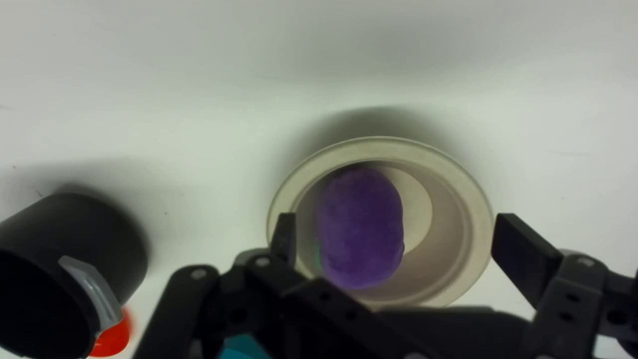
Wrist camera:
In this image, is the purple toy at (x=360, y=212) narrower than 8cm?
Yep.
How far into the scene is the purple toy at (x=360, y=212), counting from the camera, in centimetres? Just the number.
22.4
